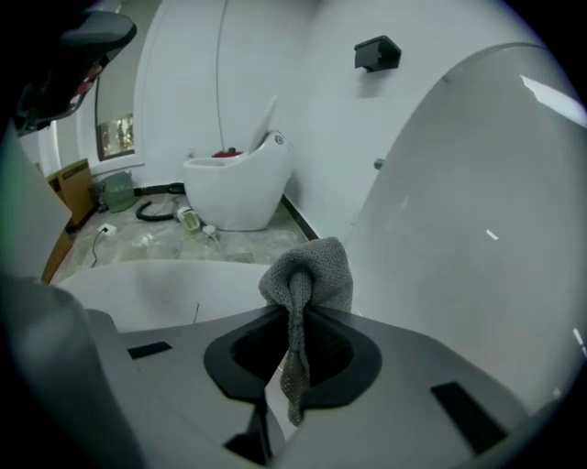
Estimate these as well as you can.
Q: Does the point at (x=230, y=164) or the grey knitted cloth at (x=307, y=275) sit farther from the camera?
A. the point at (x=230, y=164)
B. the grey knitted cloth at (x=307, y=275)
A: A
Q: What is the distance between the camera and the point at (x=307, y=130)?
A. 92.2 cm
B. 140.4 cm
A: A
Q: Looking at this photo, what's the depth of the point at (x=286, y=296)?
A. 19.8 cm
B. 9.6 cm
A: B
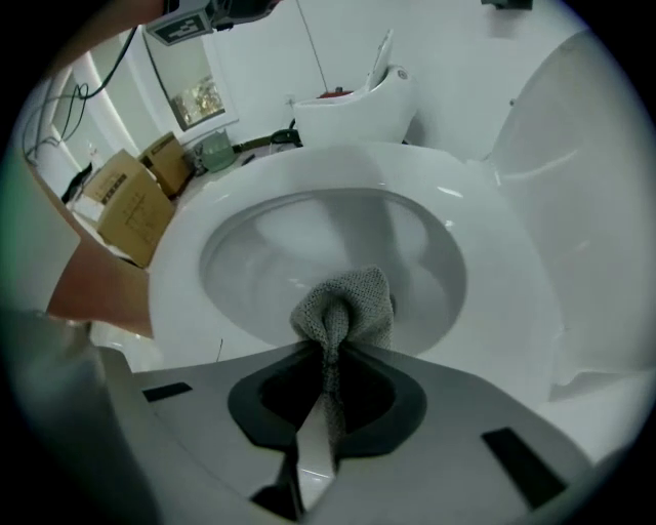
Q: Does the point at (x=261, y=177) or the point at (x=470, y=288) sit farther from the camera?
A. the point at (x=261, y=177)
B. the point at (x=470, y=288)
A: A
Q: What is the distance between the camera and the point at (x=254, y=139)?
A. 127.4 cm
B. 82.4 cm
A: A
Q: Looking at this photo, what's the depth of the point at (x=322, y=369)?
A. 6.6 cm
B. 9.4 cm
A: B
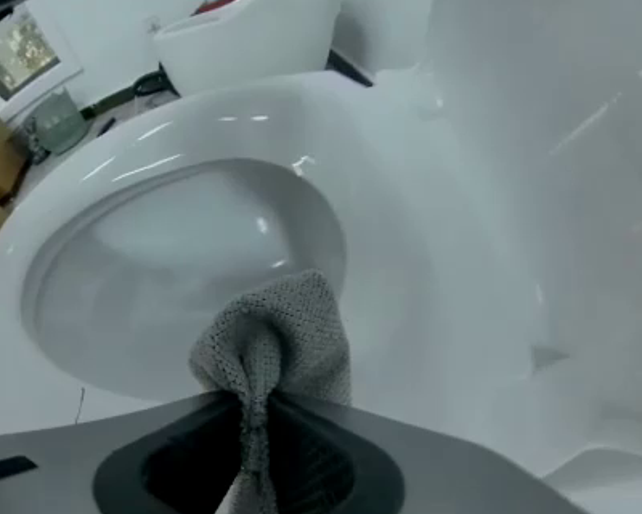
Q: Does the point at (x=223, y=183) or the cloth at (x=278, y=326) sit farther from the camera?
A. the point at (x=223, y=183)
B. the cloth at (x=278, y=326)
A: A
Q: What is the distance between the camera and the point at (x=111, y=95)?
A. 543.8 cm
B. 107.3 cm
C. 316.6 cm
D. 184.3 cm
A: B
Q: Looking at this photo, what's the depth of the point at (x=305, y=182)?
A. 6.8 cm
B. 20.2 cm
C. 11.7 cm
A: B
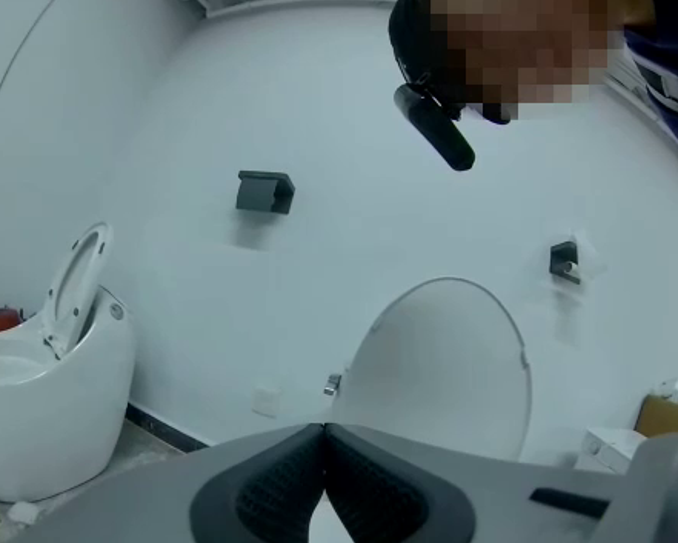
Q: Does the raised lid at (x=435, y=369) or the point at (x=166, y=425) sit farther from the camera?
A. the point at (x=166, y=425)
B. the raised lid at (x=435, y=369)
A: A
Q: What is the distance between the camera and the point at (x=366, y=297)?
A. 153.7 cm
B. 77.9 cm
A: B
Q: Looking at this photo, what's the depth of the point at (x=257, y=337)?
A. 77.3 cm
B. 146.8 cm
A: A
